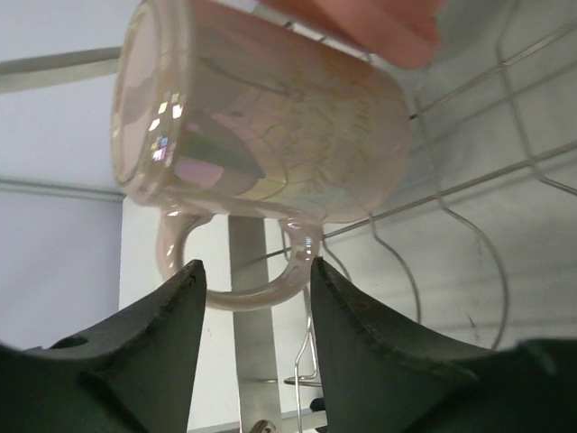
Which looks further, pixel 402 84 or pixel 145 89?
pixel 402 84

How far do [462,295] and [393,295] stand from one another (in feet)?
0.147

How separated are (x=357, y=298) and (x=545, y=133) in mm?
141

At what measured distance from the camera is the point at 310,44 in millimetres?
154

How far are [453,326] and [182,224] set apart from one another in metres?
0.151

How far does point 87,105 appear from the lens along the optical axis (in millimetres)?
539

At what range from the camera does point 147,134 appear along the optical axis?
5.13 inches

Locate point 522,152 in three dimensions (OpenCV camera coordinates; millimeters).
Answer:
(110, -30, 191)

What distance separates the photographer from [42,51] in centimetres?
41.7

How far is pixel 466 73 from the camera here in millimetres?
218

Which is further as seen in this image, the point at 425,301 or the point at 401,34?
the point at 425,301

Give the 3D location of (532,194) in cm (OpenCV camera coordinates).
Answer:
(11.2, -1.0, 18.6)

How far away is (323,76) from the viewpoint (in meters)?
0.151

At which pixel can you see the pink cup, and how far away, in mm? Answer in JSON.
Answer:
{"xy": [257, 117], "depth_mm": 137}

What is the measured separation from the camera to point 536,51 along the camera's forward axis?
7.49 inches

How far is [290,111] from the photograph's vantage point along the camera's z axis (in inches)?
5.62

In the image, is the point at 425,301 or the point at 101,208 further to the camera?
the point at 101,208

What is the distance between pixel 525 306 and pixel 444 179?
0.250 feet
